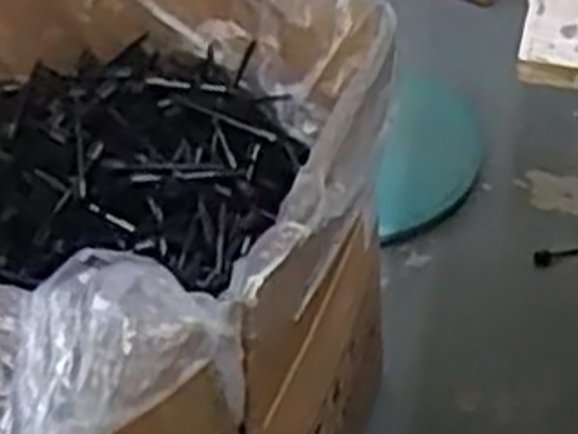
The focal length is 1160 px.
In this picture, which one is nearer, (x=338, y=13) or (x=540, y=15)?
(x=540, y=15)

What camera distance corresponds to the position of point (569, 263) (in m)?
1.28

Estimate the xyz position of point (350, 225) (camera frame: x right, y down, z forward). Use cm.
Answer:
(4.0, 0.5, 74.9)

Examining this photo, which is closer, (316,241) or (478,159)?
(316,241)

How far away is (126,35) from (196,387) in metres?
0.41

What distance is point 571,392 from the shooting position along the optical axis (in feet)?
3.72

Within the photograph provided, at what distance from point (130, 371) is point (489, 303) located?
2.172 feet

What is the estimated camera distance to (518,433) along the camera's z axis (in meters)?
1.13

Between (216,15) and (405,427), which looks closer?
(216,15)

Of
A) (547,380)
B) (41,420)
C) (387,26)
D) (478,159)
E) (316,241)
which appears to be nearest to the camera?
(41,420)

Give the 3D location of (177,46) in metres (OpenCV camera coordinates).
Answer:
(-0.093, -0.145, 1.007)

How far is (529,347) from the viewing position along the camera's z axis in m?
1.20

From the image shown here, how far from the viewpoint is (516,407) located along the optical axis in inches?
44.93

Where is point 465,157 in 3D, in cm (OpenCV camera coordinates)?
(20.9, -7.0, 135.8)

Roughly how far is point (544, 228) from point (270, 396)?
63.5cm

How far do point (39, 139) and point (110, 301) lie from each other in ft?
0.95

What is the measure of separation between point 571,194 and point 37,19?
649mm

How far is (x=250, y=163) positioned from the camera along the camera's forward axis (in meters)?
0.93

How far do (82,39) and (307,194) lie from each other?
0.38 m

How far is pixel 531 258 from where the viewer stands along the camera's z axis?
1.29 m

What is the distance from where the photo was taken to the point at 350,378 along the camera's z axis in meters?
1.03

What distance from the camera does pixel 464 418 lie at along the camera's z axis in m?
1.14

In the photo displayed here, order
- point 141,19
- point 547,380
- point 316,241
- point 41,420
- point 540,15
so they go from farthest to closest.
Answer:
point 547,380 > point 141,19 > point 316,241 > point 41,420 > point 540,15
